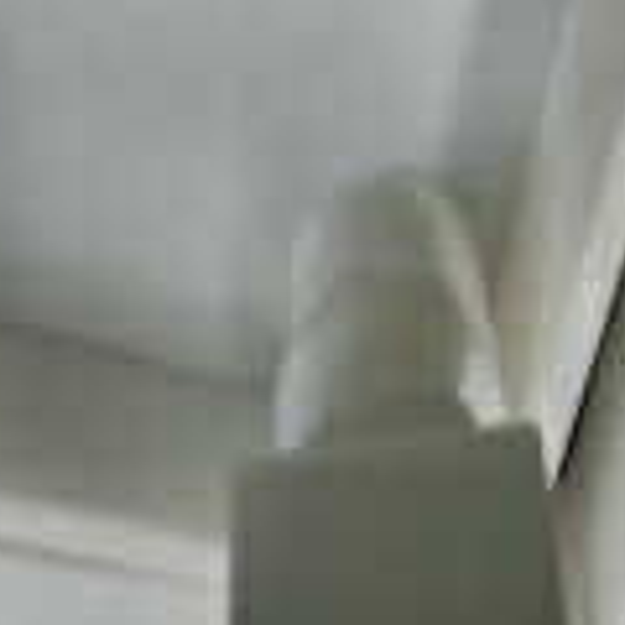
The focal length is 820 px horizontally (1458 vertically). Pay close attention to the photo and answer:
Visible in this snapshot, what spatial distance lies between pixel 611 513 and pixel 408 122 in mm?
60

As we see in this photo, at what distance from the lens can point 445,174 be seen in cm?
14.7

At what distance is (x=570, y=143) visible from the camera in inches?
5.33

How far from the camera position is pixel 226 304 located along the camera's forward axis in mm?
157

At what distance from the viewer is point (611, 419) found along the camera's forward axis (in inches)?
6.34

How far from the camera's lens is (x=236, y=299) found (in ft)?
0.513

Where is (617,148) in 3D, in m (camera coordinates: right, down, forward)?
(0.046, -0.014, 0.124)

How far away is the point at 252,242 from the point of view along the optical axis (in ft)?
0.498

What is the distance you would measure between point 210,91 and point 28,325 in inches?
1.79

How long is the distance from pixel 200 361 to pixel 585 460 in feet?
0.264

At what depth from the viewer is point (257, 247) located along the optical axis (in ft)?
0.499

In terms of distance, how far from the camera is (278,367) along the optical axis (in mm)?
162

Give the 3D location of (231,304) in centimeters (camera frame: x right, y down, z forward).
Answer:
(-1.5, -0.1, 15.7)

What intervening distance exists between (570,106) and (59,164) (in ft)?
0.286

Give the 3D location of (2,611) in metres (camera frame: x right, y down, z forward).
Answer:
(-0.057, 0.031, 0.152)

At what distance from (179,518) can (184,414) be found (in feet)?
0.048

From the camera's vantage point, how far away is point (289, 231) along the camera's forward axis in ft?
0.495

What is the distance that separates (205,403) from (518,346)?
2.33 inches
